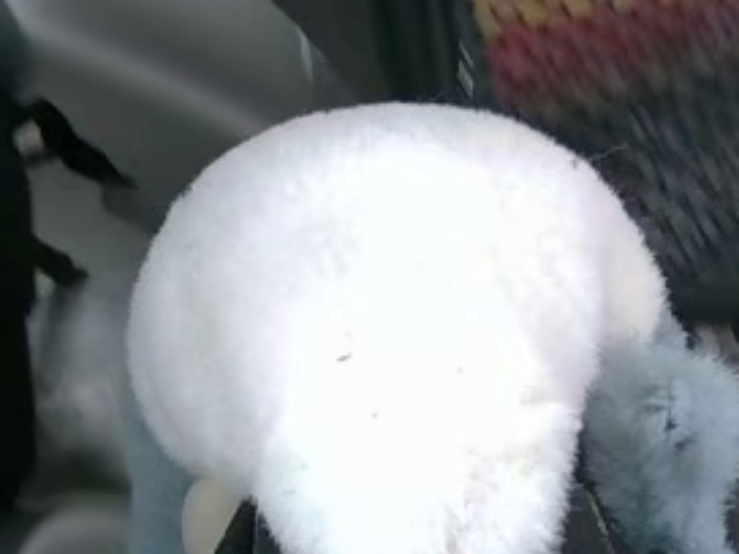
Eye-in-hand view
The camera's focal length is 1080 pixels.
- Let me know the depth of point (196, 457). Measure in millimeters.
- 85 mm from the camera.
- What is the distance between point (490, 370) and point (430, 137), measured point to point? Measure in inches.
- Estimated: 1.0 in.
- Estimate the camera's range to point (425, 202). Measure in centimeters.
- The depth is 8.5 cm.
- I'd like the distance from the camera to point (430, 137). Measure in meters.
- Estimated at 0.091 m.
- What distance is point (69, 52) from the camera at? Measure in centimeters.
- About 35.1 cm.
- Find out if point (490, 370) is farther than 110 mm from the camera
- No.
